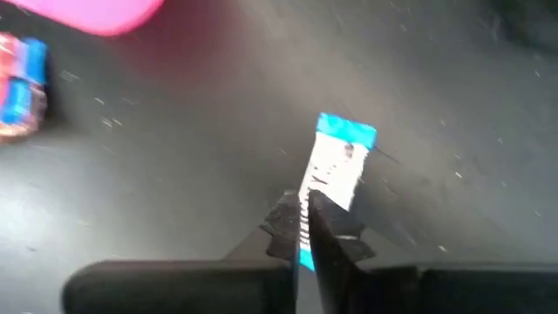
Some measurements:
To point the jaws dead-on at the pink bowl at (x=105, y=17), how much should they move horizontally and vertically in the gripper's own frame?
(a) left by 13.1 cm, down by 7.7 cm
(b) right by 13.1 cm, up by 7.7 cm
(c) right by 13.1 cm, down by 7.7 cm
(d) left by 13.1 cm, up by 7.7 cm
(d) left by 13.1 cm, up by 7.7 cm
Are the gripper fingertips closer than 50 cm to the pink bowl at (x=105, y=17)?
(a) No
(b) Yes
(b) Yes
